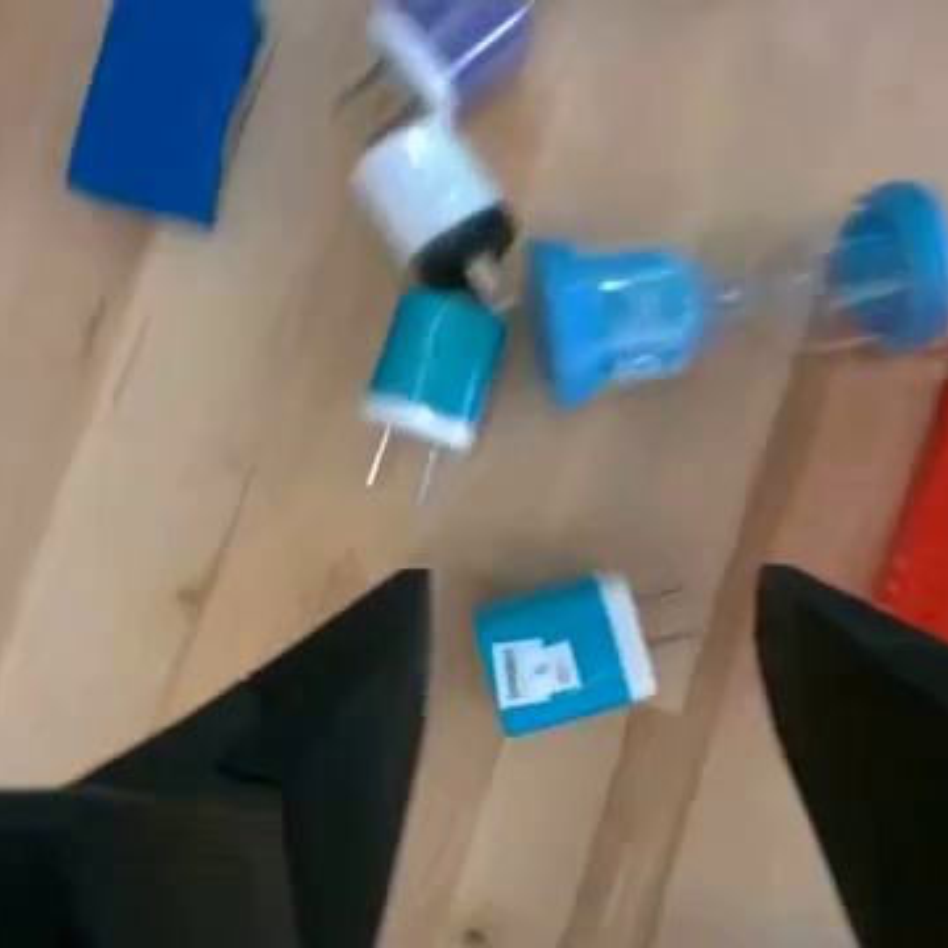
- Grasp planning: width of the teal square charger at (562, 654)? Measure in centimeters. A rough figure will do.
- 4 cm
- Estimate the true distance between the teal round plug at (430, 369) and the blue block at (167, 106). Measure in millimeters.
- 98 mm
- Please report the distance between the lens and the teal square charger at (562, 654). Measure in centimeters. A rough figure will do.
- 20 cm
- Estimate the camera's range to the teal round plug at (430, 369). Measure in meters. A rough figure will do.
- 0.21 m
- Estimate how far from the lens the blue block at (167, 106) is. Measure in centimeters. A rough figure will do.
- 22 cm
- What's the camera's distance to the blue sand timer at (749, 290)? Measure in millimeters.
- 243 mm
